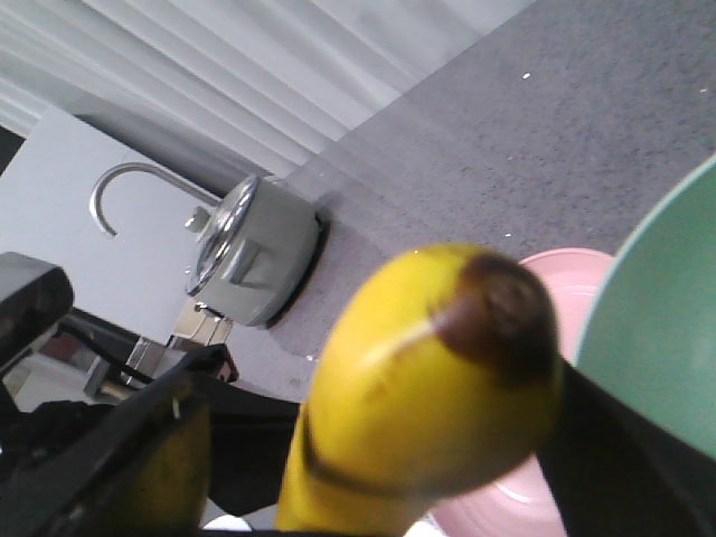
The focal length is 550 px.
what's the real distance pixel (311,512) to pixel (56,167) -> 171.9 centimeters.
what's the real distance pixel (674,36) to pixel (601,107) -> 7.1 centimeters.
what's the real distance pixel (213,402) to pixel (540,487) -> 21.5 centimeters.
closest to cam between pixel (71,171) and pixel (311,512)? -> Pixel (311,512).
